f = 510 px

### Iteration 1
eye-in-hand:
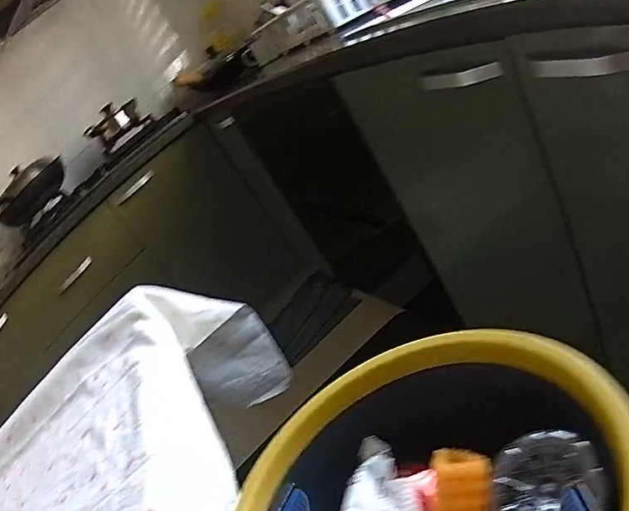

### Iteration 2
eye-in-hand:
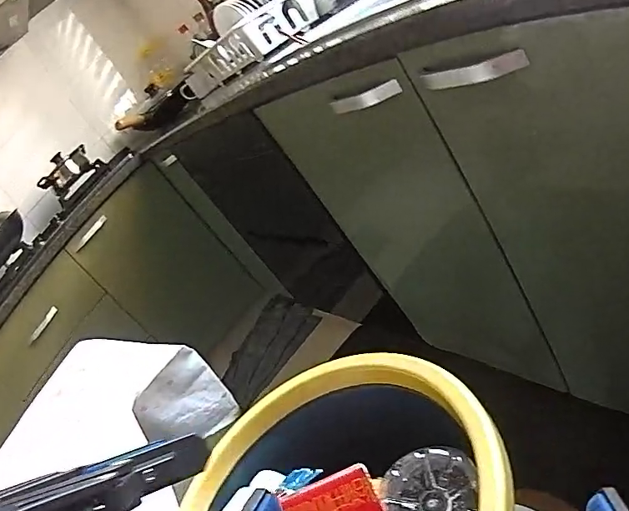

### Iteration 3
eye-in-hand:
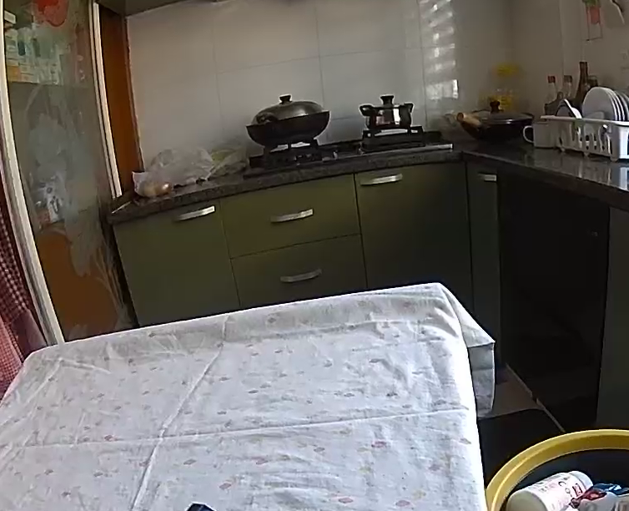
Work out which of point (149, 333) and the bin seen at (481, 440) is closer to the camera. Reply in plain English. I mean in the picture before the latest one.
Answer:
Of point (149, 333) and the bin seen at (481, 440), the lower depth value goes to the bin seen at (481, 440).
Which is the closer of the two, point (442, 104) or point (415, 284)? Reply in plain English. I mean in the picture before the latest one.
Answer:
Point (442, 104) and point (415, 284) differ in depth, and the closer of them is point (442, 104).
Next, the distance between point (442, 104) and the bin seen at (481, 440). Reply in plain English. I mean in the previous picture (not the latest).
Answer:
A string stretched from point (442, 104) to the bin seen at (481, 440) would measure 42.1 centimetres.
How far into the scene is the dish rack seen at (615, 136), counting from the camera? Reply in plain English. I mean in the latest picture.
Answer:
Along the camera's viewing axis, the dish rack seen at (615, 136) is 118.5 centimetres out.
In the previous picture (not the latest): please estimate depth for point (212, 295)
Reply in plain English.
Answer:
In camera coordinates, point (212, 295) has a depth of 177.2 centimetres.
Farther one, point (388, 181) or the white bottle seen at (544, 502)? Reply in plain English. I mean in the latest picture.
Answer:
Of point (388, 181) and the white bottle seen at (544, 502), the one farther from the camera is point (388, 181).
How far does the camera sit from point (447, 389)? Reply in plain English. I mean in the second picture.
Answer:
The distance from the camera to point (447, 389) is 24.9 centimetres.
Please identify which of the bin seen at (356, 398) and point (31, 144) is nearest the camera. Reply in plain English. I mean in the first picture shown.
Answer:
The bin seen at (356, 398) and point (31, 144) differ in depth, and the closer of them is the bin seen at (356, 398).
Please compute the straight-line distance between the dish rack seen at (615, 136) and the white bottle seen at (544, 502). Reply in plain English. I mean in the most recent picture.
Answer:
As the crow flies, the dish rack seen at (615, 136) to the white bottle seen at (544, 502) is 117.6 centimetres.
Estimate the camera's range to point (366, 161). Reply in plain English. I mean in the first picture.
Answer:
The camera depth at point (366, 161) is 95.3 centimetres.
